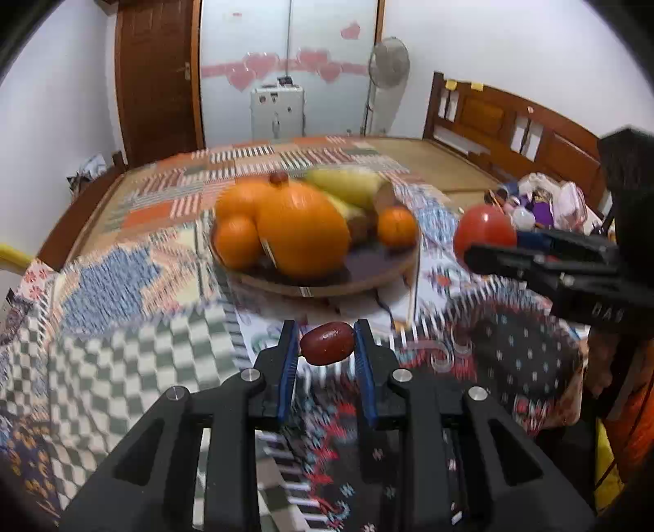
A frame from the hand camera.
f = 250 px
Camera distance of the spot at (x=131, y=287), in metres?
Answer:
0.181 metres
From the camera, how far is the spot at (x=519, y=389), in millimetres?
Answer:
125 millimetres
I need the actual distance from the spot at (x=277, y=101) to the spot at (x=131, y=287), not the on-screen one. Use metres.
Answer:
1.653 metres
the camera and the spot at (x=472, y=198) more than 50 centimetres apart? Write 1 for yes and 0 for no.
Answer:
1
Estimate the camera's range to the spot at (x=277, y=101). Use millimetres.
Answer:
1401 millimetres
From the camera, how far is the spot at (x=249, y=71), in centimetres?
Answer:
145.7 centimetres
